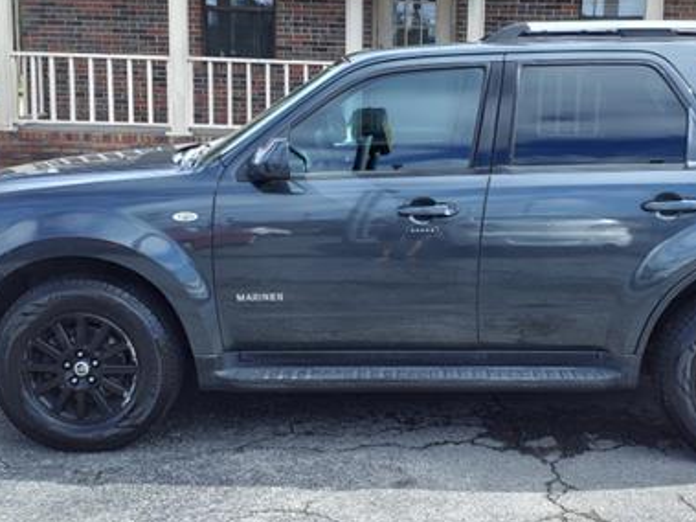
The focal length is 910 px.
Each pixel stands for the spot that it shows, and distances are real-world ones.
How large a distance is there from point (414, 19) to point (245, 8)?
2.33 meters

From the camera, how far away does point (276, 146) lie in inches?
148

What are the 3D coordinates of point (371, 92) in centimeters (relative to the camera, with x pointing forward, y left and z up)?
(389, -10, 72)

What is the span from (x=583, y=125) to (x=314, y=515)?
6.26ft

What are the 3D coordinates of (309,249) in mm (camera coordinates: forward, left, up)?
(3776, 156, 51)

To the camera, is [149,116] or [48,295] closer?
[48,295]

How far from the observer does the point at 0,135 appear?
11.5 m

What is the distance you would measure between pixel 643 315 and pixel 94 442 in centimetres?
237

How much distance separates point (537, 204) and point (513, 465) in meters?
1.11

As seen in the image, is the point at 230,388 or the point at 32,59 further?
the point at 32,59

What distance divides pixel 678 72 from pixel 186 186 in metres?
2.14

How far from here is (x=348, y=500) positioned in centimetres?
356

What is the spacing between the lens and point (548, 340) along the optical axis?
3.80 meters

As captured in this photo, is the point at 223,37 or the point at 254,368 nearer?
the point at 254,368

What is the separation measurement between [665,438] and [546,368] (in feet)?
2.47

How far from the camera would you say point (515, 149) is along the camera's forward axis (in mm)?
3776

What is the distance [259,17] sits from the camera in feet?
41.2

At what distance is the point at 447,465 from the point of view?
3.85m

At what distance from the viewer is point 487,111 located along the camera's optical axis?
381 centimetres

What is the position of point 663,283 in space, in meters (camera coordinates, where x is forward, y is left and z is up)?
(3.64, -1.29, -0.10)

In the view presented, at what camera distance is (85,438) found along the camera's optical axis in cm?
400
